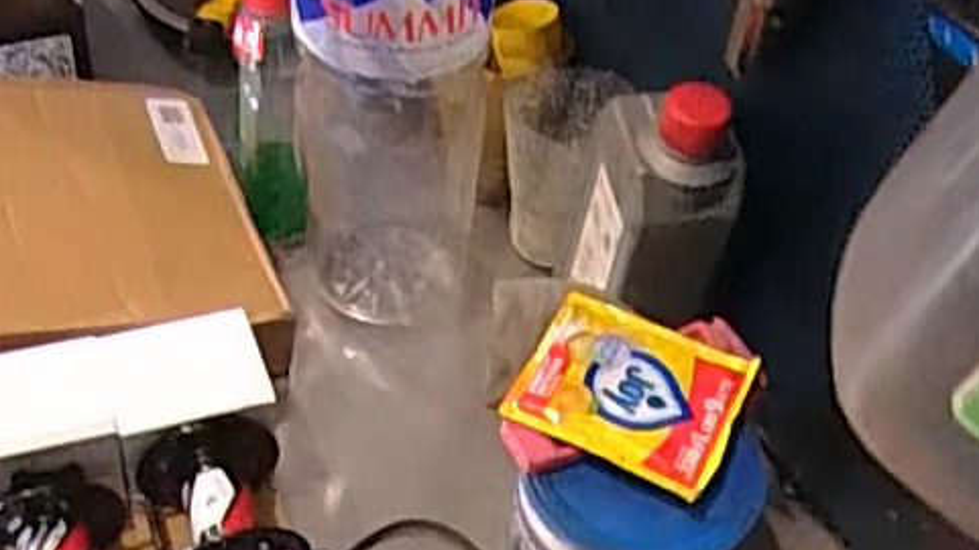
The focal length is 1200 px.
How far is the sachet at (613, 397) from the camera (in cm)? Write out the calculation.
Endpoints: (521, 366), (729, 447)
True span ~ 9.8 cm
Apparent span = sqrt((729 - 521)**2 + (447 - 366)**2) = 223 px
Distance = focal length * true span / apparent span = 1200 * 9.8 / 223 = 52.7 cm
